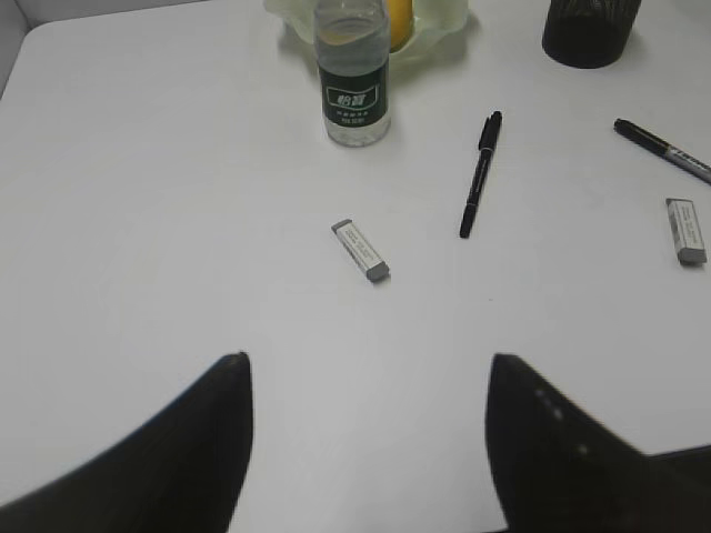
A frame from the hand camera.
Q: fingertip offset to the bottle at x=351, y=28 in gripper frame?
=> Left: 0.8 cm, then up: 7.7 cm, then forward: 33.5 cm.
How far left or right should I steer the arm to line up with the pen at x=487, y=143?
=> Right: 10.7 cm.
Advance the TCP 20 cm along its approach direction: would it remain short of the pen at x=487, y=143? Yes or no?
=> Yes.
